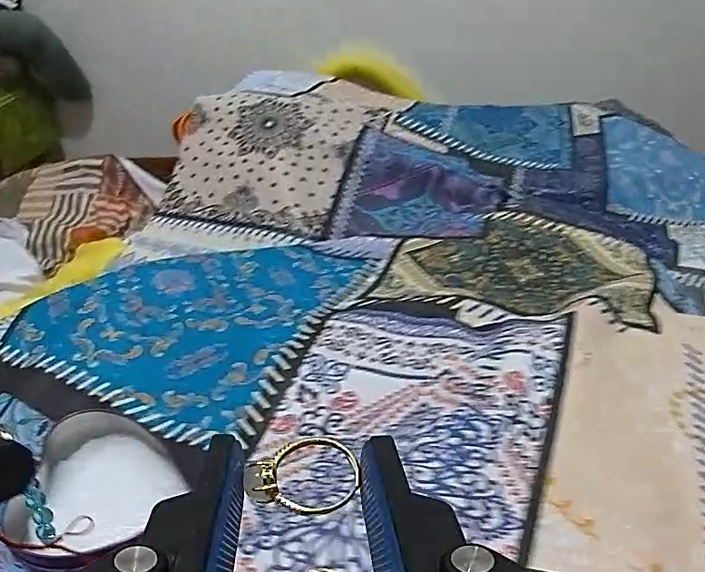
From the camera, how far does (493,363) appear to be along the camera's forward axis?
0.305 metres

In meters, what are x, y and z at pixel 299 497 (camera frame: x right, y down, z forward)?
(-0.023, 0.096, 0.242)

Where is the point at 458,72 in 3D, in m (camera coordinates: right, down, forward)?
(0.291, -0.566, 1.404)

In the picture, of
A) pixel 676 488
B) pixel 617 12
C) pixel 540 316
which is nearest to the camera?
pixel 676 488

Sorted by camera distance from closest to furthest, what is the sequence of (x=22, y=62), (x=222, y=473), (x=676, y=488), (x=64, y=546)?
(x=222, y=473), (x=64, y=546), (x=676, y=488), (x=22, y=62)

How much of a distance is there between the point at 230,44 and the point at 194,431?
4.610 feet

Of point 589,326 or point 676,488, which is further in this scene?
point 589,326

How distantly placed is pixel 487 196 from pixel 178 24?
119.8 cm

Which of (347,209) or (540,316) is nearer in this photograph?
(540,316)

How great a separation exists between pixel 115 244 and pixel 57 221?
18.85 inches

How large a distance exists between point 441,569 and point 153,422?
286mm

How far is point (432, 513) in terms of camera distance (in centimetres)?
8.9

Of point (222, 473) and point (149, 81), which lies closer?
point (222, 473)

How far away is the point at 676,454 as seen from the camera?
0.859 ft

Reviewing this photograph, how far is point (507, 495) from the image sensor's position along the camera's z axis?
23.2 cm

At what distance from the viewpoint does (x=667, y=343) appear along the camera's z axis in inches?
13.70

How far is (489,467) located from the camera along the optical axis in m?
0.241

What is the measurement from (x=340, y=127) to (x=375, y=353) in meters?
0.410

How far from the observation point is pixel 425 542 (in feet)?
0.264

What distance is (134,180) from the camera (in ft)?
3.334

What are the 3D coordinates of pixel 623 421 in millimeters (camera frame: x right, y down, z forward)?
(150, 72, 276)

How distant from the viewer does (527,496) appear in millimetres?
230

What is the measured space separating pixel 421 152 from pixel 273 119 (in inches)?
7.49
